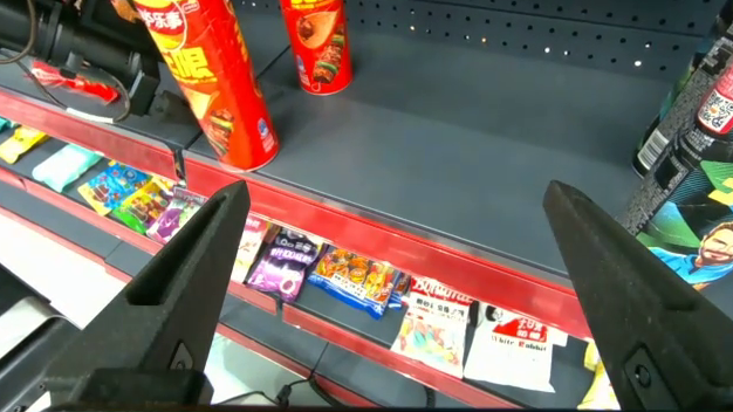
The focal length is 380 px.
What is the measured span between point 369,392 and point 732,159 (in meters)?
0.99

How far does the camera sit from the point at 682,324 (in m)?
0.07

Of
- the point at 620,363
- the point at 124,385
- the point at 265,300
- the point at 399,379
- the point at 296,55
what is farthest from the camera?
the point at 399,379

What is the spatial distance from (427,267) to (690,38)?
1.185 ft

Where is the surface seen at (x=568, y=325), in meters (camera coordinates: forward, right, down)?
(0.294, 0.155, 0.093)

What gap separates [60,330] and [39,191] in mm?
855

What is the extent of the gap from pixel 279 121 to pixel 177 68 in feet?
0.49

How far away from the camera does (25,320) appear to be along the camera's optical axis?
1.400 ft

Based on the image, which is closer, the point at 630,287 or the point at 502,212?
the point at 630,287

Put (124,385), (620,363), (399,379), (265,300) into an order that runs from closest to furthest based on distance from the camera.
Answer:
(124,385), (620,363), (265,300), (399,379)

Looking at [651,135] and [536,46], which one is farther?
[536,46]

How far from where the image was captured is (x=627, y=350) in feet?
0.28

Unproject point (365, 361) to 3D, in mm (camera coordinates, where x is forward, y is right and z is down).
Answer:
(1045, -3, 426)

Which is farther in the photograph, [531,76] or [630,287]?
[531,76]

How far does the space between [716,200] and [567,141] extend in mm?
197

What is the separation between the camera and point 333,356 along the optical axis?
1066mm

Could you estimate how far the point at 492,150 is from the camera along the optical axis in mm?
381

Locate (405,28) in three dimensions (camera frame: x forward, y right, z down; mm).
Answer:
(515, 52, -239)

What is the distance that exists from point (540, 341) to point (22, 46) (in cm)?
74.7

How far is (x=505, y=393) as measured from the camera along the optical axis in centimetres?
61.6

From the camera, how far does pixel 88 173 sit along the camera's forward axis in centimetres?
99.9

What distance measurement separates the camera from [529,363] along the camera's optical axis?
617 millimetres

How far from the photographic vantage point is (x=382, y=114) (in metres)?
0.43
